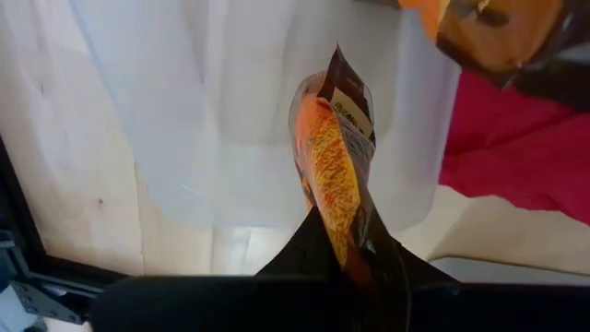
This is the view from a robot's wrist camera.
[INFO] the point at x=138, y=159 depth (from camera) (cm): 21.4
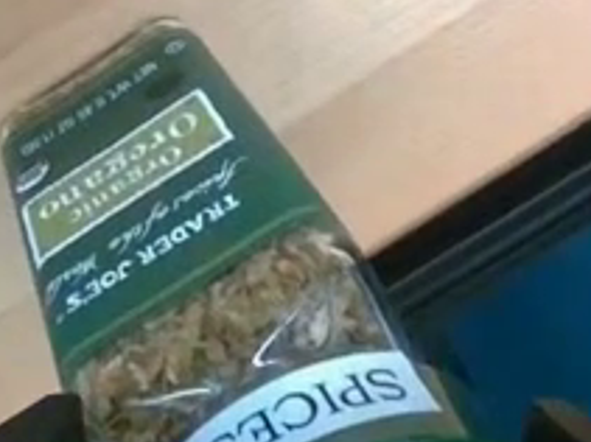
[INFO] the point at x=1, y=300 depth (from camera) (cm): 19.3
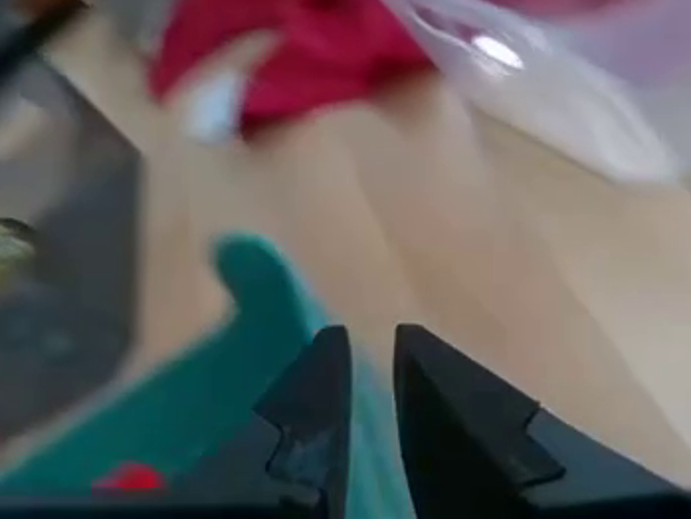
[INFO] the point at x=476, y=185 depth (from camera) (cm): 25.6
